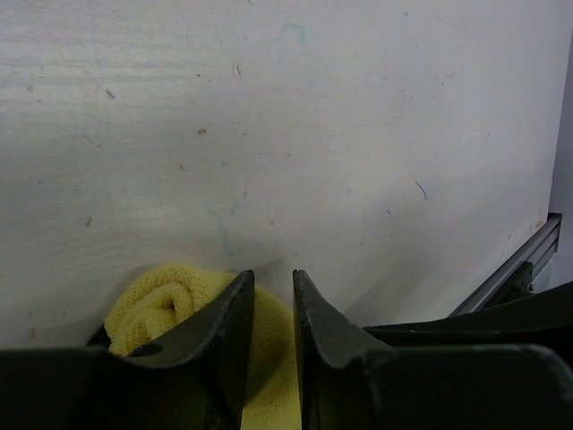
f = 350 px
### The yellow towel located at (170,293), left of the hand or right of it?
left

